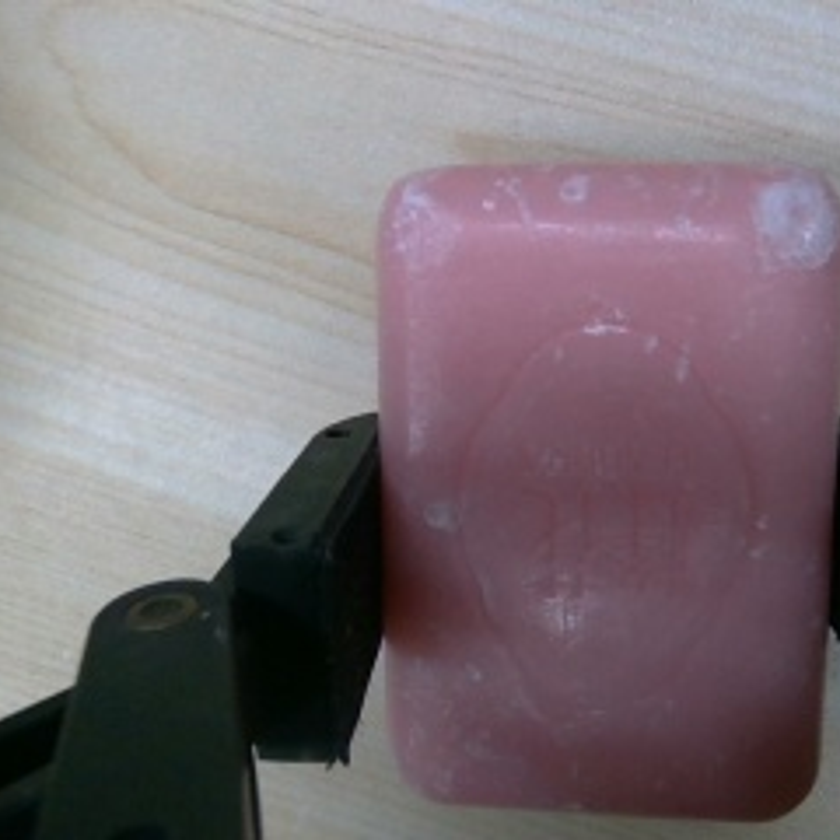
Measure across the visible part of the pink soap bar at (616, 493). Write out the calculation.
Physical span ≈ 4.5 cm
Endpoints: (386, 493), (831, 493)
Apparent span = 831 - 386 = 445 px
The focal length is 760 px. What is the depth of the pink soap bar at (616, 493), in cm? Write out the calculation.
Depth = focal length · physical span / apparent span = 760 · 4.5 / 445 = 7.7 cm
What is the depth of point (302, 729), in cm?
7.1
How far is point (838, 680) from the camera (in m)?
0.122
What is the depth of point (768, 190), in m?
0.070
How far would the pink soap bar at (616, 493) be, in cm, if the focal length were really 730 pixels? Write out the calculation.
Depth = focal length · physical span / apparent span = 730 · 4.5 / 445 = 7.4 cm
